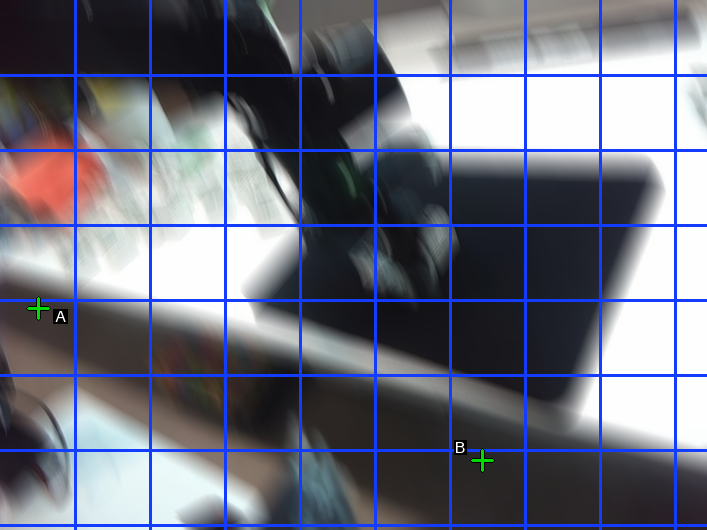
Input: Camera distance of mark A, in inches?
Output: ~93.6 inches.
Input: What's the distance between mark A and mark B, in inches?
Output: ~86.0 inches.
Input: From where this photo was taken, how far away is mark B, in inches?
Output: ~45.5 inches.
